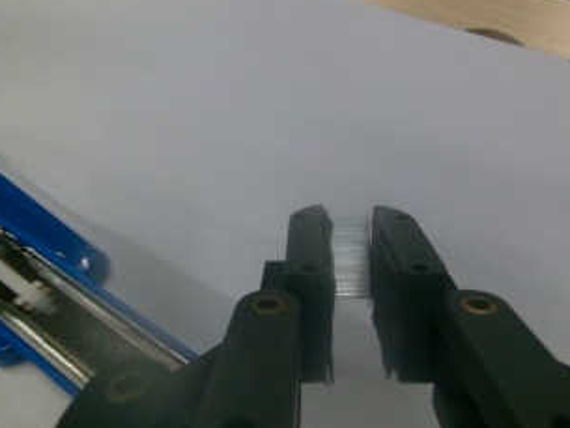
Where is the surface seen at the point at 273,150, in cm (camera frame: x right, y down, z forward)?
(-0.5, -3.0, 19.0)

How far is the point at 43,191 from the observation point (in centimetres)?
19.1

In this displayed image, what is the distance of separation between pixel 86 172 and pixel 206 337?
0.337 ft

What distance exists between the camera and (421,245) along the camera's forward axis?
0.082 meters

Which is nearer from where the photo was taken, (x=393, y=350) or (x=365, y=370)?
(x=393, y=350)

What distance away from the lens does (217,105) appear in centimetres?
21.2

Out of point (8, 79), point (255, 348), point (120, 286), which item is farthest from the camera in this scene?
point (8, 79)

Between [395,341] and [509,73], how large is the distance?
0.187 m

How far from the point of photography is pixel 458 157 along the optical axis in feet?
0.581

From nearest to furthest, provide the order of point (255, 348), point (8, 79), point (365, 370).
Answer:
point (255, 348) → point (365, 370) → point (8, 79)

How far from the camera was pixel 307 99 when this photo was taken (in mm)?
208

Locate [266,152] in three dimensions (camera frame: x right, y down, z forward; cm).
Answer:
(-0.8, -2.9, 19.0)

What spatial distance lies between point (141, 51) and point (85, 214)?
115 mm

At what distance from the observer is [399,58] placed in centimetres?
21.9

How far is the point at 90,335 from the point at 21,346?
0.025m

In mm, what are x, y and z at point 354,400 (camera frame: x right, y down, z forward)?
(22, 59, 127)

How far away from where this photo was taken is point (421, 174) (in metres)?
0.174

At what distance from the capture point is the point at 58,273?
5.04 inches

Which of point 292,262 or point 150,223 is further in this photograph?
point 150,223

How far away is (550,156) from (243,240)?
0.140 meters

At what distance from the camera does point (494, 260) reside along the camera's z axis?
14.8cm

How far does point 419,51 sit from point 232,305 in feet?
0.561

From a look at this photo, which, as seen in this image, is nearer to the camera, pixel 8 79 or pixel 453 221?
pixel 453 221
